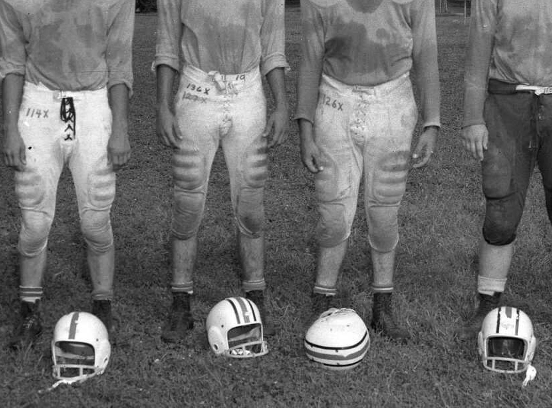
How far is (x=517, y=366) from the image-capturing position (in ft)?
19.2

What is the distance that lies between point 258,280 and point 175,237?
619 mm

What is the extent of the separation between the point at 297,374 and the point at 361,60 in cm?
187

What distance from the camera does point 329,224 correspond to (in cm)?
649

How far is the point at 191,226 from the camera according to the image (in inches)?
257

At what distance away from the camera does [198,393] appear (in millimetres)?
5695

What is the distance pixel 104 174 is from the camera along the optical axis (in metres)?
6.22

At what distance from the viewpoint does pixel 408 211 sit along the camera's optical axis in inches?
395

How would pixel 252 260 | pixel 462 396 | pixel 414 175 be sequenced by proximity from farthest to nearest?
pixel 414 175 → pixel 252 260 → pixel 462 396

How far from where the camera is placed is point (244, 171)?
6377 millimetres

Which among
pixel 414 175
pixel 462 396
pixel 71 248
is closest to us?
pixel 462 396

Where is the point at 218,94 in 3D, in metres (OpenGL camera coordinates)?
(-0.35, 0.66, -6.25)

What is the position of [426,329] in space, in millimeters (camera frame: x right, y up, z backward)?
(958, -796, -6627)

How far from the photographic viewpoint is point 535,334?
6.42 metres

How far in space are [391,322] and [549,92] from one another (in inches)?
67.6

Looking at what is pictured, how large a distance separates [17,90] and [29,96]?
0.25 ft

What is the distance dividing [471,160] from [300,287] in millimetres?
5454

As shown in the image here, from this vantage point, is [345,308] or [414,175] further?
[414,175]

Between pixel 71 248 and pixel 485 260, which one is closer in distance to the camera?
pixel 485 260

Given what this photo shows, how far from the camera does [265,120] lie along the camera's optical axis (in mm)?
6423

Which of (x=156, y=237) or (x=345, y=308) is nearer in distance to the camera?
(x=345, y=308)

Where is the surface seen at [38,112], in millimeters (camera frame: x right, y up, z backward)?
(-1389, 538, -6113)

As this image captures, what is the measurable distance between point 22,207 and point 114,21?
1239 mm
